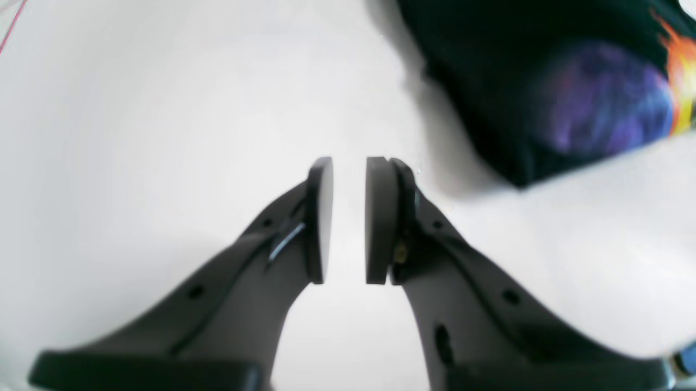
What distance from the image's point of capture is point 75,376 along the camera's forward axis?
0.040 metres

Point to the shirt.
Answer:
(544,81)

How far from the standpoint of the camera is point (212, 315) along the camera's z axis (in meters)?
0.055
